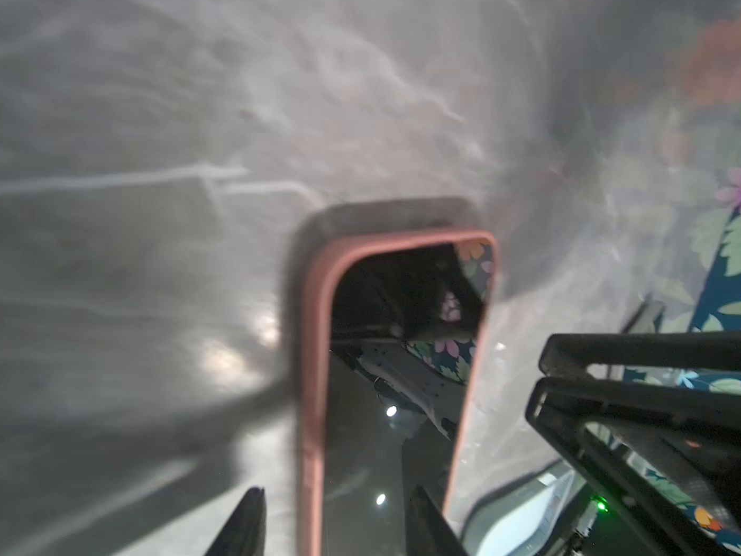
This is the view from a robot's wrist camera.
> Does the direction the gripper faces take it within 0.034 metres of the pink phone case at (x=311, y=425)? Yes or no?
yes
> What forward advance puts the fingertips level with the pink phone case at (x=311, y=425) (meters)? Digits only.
0.016
